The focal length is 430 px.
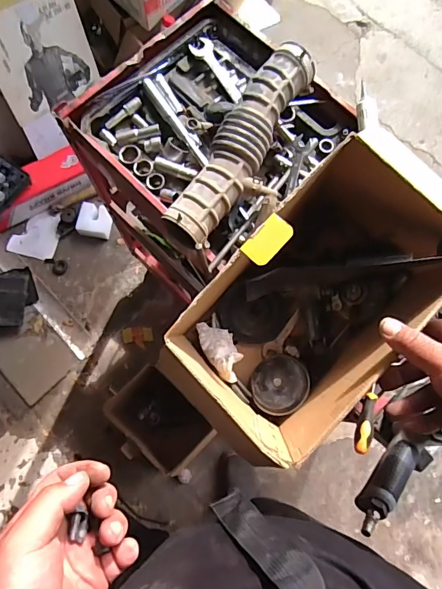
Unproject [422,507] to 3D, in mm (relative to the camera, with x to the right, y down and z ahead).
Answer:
(614, 648, 1301)

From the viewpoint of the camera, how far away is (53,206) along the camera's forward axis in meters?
1.530

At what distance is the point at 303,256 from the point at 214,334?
0.579 feet

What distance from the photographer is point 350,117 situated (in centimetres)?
74.0

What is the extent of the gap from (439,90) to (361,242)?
142.8 centimetres

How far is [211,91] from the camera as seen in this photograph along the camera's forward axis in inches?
30.93

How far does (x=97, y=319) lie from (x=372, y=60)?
1.462 meters

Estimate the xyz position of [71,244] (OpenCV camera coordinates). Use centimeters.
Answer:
(-52.3, -17.4, 149.8)

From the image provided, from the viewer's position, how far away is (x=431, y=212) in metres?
0.441

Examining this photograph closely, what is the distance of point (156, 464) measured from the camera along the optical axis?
1.186 meters

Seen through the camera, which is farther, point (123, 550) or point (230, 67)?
point (230, 67)

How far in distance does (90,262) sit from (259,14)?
3.386ft

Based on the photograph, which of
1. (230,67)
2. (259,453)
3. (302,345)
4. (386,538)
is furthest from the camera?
(386,538)

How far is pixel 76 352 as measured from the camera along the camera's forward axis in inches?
55.16

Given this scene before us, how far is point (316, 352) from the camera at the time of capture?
59.3cm

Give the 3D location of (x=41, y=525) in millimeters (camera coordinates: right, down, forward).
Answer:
(-127, 163, 302)

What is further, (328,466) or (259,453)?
(328,466)

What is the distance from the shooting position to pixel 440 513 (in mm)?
1298

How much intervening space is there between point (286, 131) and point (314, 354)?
37.6 cm

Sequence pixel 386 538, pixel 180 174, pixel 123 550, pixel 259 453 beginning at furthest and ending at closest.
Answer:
pixel 386 538 → pixel 180 174 → pixel 259 453 → pixel 123 550

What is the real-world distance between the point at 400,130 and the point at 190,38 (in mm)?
1163

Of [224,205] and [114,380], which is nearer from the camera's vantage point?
[224,205]

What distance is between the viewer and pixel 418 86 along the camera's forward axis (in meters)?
1.683
